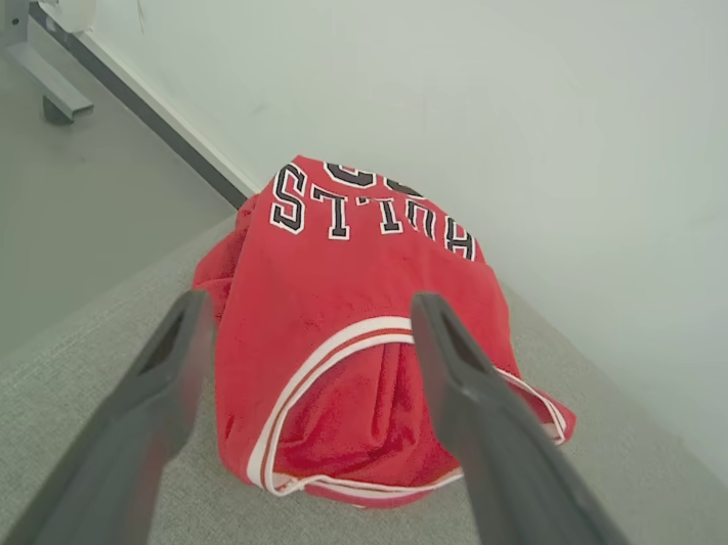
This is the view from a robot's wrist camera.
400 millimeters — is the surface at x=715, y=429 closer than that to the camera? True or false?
false
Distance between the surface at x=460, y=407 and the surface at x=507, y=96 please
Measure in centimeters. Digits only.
57.8
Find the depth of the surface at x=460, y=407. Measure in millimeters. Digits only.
84
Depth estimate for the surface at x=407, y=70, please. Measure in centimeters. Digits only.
62.5
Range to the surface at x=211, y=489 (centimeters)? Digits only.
25.3
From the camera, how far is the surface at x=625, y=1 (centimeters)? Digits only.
52.0
